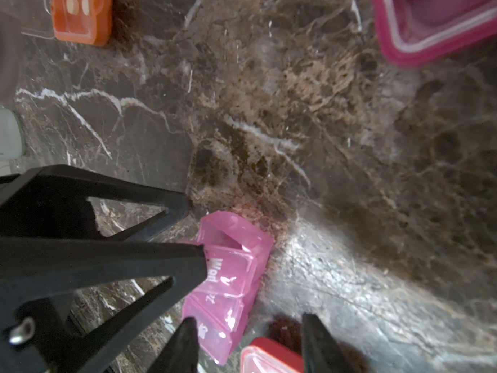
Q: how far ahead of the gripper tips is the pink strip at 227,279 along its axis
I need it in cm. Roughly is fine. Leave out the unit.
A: 3
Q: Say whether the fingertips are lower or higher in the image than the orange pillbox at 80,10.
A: lower
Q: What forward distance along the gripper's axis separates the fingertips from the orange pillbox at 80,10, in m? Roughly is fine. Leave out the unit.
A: 0.15
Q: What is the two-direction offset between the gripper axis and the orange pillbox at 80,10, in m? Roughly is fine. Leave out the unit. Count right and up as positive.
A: (-0.13, 0.12)
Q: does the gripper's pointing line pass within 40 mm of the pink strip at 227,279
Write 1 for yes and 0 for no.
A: 1
